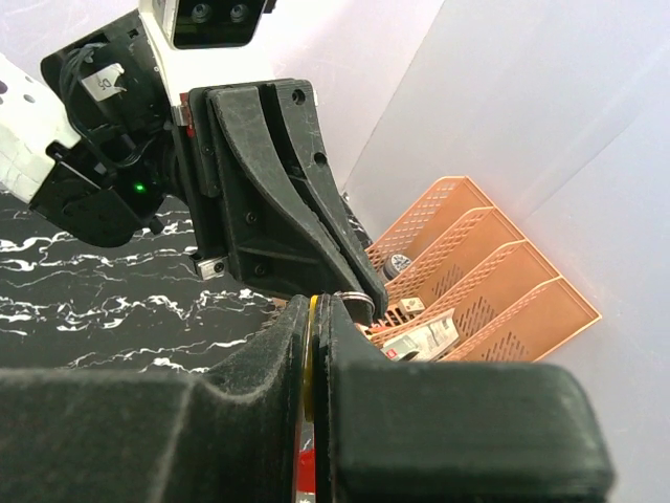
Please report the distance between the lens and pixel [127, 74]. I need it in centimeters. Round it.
23 cm.
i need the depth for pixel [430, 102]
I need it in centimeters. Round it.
85 cm.
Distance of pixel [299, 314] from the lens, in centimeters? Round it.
12 cm.
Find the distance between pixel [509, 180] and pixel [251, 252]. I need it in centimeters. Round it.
65 cm.
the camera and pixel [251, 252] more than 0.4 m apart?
Nope.
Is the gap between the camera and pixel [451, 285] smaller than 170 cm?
Yep.
